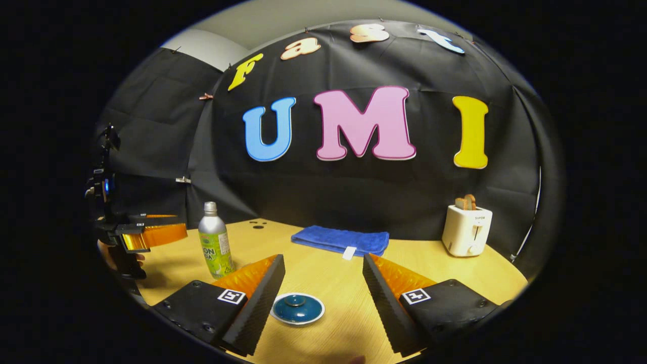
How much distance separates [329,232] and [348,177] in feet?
0.897

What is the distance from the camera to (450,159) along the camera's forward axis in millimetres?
450

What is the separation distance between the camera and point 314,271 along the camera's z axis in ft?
1.253

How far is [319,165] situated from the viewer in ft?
2.256

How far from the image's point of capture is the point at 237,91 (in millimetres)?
840

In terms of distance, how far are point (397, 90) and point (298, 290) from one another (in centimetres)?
79.8

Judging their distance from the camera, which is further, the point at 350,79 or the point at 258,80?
the point at 258,80

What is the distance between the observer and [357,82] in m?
0.552

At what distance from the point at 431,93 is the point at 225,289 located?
76.0cm

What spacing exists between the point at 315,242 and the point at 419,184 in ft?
1.510

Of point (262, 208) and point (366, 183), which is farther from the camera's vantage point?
point (262, 208)

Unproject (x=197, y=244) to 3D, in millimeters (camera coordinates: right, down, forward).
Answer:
(-474, 243, 421)

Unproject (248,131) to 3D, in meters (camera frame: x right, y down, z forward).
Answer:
(-0.434, -0.356, 0.801)

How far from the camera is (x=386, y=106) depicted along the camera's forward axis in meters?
0.522

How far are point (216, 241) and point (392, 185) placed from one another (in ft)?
1.946

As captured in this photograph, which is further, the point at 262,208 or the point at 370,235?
the point at 262,208

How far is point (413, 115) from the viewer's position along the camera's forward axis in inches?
18.95

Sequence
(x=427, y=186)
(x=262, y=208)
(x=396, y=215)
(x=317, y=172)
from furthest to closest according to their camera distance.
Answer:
(x=262, y=208) → (x=317, y=172) → (x=396, y=215) → (x=427, y=186)

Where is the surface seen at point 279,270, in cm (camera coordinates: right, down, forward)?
(-4.0, 8.3, 12.1)

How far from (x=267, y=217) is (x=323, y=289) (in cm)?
65.2

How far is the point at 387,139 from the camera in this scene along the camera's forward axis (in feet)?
1.797

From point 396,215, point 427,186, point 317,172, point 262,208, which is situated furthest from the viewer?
point 262,208

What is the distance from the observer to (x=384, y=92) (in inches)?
20.11
